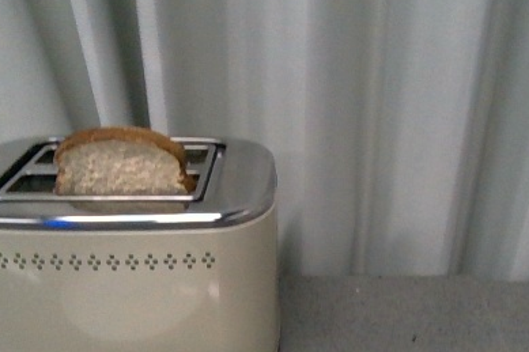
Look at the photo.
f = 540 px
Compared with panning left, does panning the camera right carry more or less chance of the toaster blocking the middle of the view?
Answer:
less
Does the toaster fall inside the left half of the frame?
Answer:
yes
